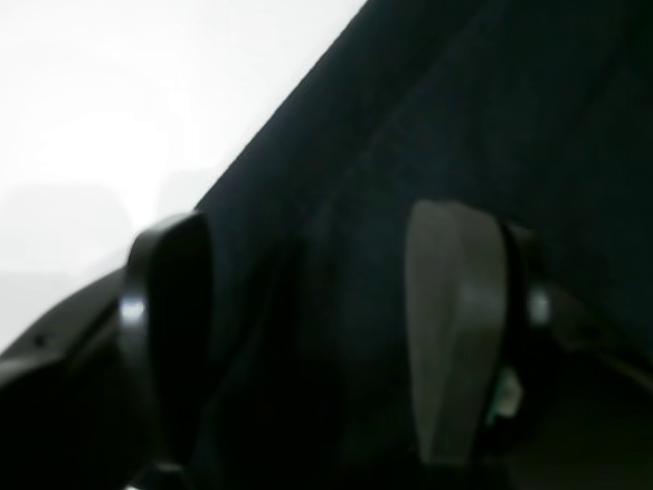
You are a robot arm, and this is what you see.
What's the depth to the T-shirt at column 580, row 73?
(1) 8.5 inches
(2) 26.5 inches
(3) 18.1 inches
(4) 12.4 inches
(1) 8.5 inches
Along the viewing direction, how far away is pixel column 611, row 258?
(1) 8.9 inches
(2) 5.2 inches
(3) 15.2 inches
(1) 8.9 inches
At what distance from the camera does pixel column 332, row 217 appear?
(1) 4.7 inches
(2) 7.6 inches
(2) 7.6 inches
How far does the camera sit from pixel column 59, row 50?
(1) 4.5 inches
(2) 9.9 inches
(3) 6.7 inches
(4) 14.6 inches
(3) 6.7 inches
Give an estimate of the distance between pixel column 550, row 129 and pixel column 352, row 54.
(1) 2.9 inches
(2) 5.8 inches
(1) 2.9 inches
Say how far pixel column 611, row 258 is from the T-shirt at column 580, row 73.
(1) 1.3 inches
(2) 2.7 inches
(3) 1.9 inches
(4) 0.9 inches
(2) 2.7 inches
How far off is pixel column 550, row 129 from whoever took this picture?
(1) 4.4 inches
(2) 15.8 inches
(3) 29.8 inches
(4) 8.4 inches
(4) 8.4 inches
What's the distance from my viewpoint to pixel column 352, row 54?
(1) 12.1 inches
(2) 7.7 inches
(2) 7.7 inches
